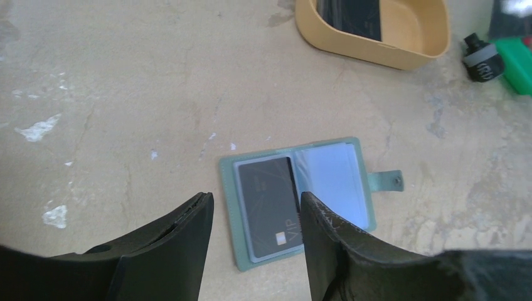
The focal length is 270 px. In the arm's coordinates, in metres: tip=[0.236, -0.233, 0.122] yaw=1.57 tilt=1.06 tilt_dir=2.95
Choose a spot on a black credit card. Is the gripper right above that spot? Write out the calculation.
Black credit card: pixel (268, 190)
Spot straight below the gripper: (223, 202)
Error right in the image ≈ 0.042 m
Error up in the image ≈ 0.011 m
Image right, in the arm's axes = (cos(yaw), sin(yaw)) = (cos(1.57), sin(1.57)) = (0.001, 1.000)
Image up, in the arm's axes = (-sin(yaw), cos(yaw)) = (-1.000, 0.001)
Move = error right × image right + error up × image up = 0.042 × (0.001, 1.000) + 0.011 × (-1.000, 0.001) = (-0.011, 0.042) m
Target = tip + move = (0.236, -0.233) + (-0.011, 0.042) = (0.225, -0.191) m
Distance to move = √((-0.011)² + 0.042²) = 0.043 m
Lined up (within 0.02 m)? 0.043 ≥ 0.02, so no
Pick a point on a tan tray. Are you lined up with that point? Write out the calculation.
Tan tray: pixel (414, 19)
Spot straight below the gripper: (223, 202)
Error right in the image ≈ 0.242 m
Error up in the image ≈ 0.242 m
Image right, in the arm's axes = (cos(yaw), sin(yaw)) = (cos(1.57), sin(1.57)) = (0.001, 1.000)
Image up, in the arm's axes = (-sin(yaw), cos(yaw)) = (-1.000, 0.001)
Move = error right × image right + error up × image up = 0.242 × (0.001, 1.000) + 0.242 × (-1.000, 0.001) = (-0.242, 0.242) m
Target = tip + move = (0.236, -0.233) + (-0.242, 0.242) = (-0.006, 0.009) m
Distance to move = √((-0.242)² + 0.242²) = 0.342 m
Lined up (within 0.02 m)? 0.342 ≥ 0.02, so no
